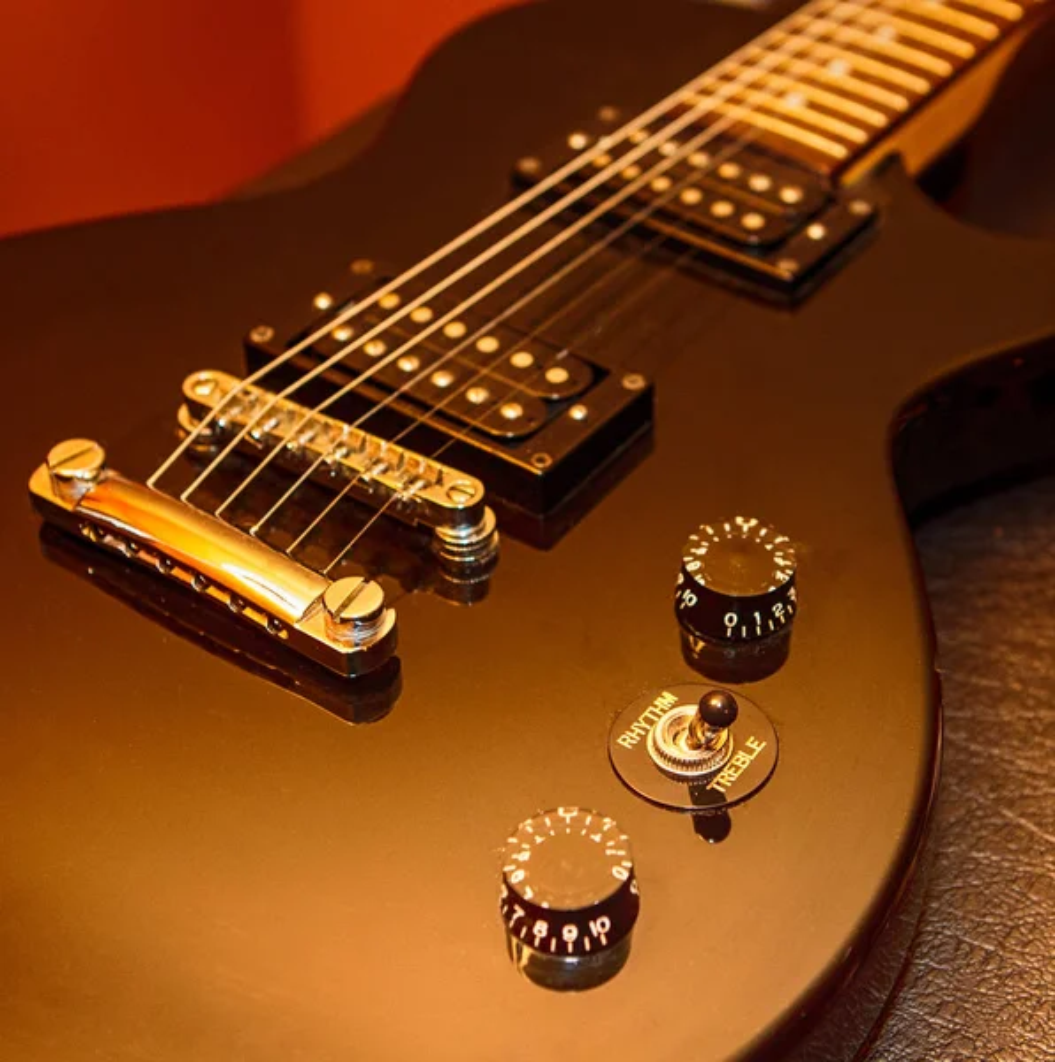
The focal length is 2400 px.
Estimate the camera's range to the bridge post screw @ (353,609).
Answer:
54.1 cm
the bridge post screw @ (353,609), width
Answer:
1.4 cm
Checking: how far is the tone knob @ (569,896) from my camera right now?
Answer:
49.3 cm
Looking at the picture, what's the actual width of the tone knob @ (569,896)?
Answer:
2.8 cm
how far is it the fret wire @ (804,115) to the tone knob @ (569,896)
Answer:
32.2 cm
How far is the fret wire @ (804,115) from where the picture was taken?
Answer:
73.3 cm
